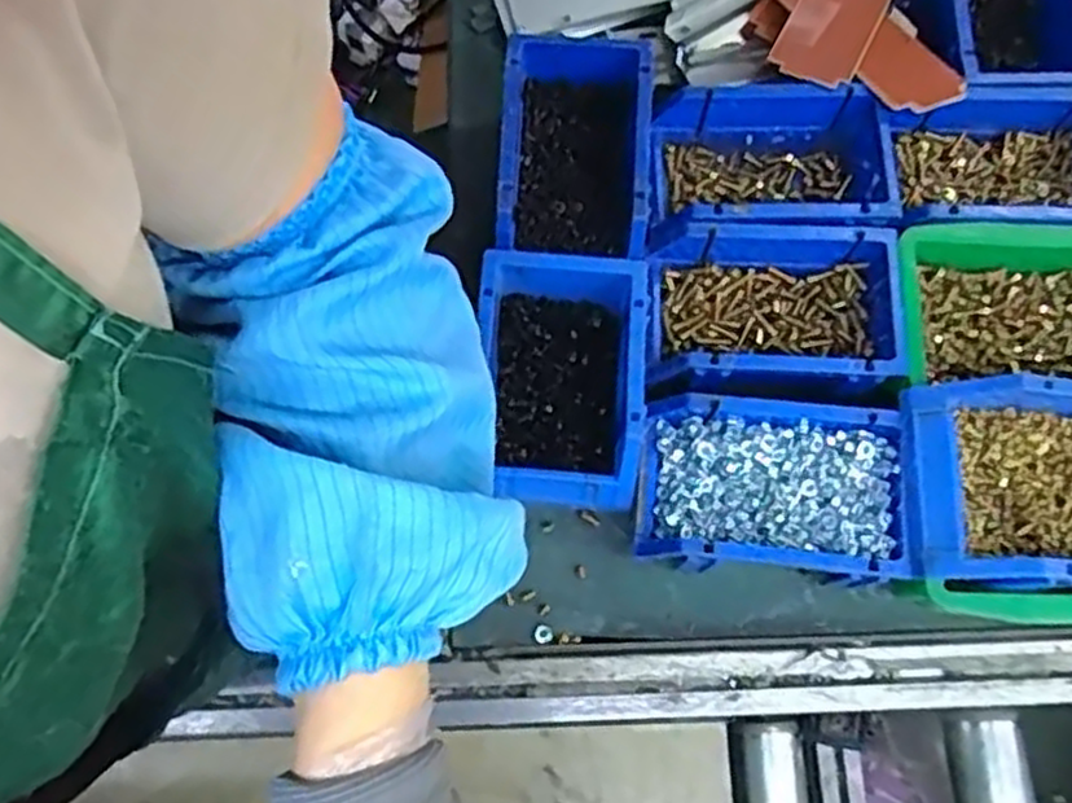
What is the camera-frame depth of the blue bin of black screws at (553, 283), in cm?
59.0
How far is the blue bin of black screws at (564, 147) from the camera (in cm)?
63.1
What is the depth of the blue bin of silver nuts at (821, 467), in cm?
57.3
